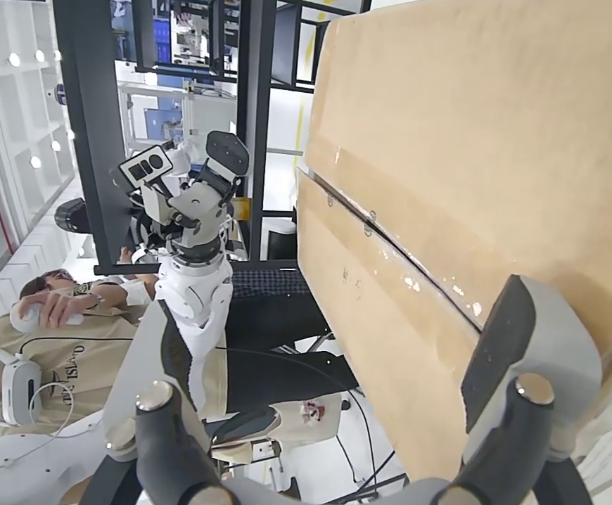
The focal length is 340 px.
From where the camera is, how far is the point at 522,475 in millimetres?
57

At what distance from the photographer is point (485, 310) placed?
0.119 meters

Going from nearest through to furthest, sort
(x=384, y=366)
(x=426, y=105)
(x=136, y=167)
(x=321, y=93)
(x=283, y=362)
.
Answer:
(x=426, y=105)
(x=384, y=366)
(x=321, y=93)
(x=136, y=167)
(x=283, y=362)

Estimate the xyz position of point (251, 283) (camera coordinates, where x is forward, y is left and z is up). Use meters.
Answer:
(1.081, 0.171, -0.107)

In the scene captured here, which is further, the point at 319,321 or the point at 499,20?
the point at 319,321

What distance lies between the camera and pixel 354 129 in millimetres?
220

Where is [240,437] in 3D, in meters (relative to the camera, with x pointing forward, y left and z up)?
(1.282, 0.247, -0.699)

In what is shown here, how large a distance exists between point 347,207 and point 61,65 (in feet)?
2.080

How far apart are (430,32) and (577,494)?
0.175m

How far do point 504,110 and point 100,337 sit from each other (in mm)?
957

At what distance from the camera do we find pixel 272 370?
93.2 centimetres

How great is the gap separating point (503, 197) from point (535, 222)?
0.016 metres

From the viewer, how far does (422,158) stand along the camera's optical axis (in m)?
0.153

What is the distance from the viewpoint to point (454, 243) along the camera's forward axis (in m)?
0.134

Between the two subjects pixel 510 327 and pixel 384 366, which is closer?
pixel 510 327

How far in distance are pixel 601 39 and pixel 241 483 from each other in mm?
135

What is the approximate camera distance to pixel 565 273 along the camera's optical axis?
0.088 m

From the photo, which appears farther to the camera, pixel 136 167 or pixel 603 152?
pixel 136 167

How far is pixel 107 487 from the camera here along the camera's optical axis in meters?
0.074

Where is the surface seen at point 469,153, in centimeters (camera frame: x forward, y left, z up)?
(12.5, -6.3, 3.8)

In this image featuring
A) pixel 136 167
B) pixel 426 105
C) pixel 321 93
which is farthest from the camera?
pixel 136 167

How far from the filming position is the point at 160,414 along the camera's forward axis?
7.8 cm

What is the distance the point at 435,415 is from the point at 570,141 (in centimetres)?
13.0
